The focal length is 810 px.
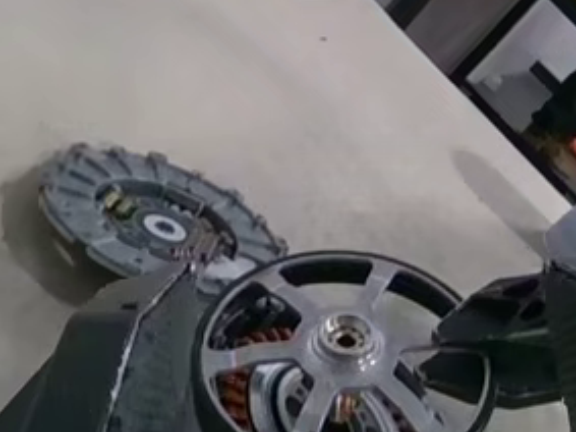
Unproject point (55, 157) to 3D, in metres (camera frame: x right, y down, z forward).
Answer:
(-0.086, -0.021, 0.294)

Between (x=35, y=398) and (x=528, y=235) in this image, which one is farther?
(x=528, y=235)

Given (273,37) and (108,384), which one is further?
(273,37)

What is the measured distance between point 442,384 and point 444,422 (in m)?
0.02

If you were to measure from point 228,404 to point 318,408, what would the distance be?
0.084 ft

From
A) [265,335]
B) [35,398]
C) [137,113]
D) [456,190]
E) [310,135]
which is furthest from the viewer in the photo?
[456,190]

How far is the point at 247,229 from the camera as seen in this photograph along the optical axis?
0.30m

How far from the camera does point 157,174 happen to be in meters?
0.29

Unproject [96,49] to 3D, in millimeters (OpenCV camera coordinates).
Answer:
(-87, -74, 360)

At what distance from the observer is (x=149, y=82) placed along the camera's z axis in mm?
368

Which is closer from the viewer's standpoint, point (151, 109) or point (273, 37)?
point (151, 109)

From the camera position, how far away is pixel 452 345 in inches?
9.69

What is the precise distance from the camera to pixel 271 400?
0.23 metres

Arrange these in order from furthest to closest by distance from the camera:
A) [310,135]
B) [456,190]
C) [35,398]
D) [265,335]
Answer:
[456,190] → [310,135] → [265,335] → [35,398]

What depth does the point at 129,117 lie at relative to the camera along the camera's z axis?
34.1 cm

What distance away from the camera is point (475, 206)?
50.8 centimetres

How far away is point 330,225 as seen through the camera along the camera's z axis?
38.2cm

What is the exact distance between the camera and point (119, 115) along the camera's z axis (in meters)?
0.34

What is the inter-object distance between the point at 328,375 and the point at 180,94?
187 millimetres

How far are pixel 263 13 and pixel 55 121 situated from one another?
0.23 m

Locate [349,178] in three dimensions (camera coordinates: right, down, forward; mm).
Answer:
(32, -19, 425)

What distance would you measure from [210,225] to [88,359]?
0.22 meters

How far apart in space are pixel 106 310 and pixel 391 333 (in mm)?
178
